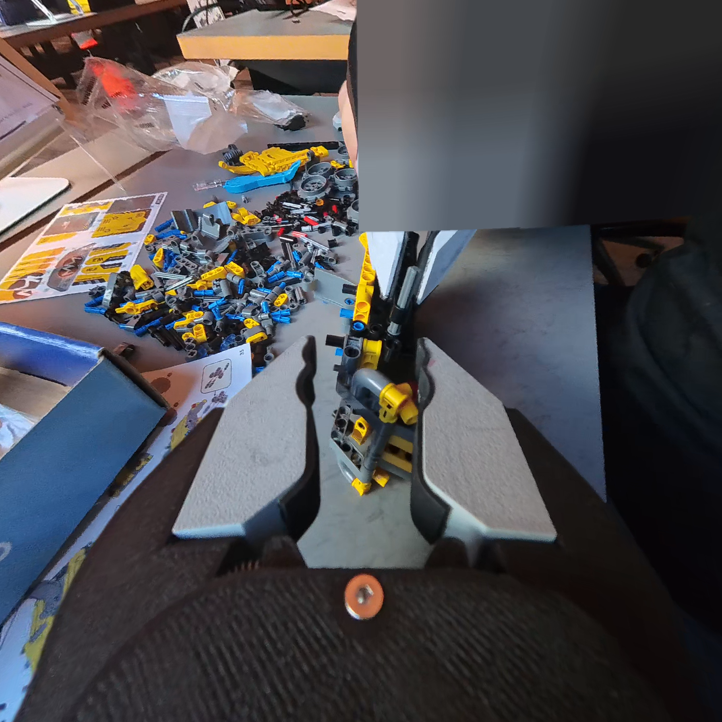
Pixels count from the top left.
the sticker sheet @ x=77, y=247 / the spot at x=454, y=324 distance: 40.1 centimetres.
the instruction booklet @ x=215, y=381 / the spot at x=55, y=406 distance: 8.5 centimetres.
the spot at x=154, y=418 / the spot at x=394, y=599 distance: 19.8 centimetres.
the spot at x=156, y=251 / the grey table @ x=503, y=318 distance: 33.4 centimetres.
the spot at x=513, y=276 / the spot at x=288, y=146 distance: 38.3 centimetres.
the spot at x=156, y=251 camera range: 33.3 centimetres.
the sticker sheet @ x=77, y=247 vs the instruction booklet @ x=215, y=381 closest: The instruction booklet.
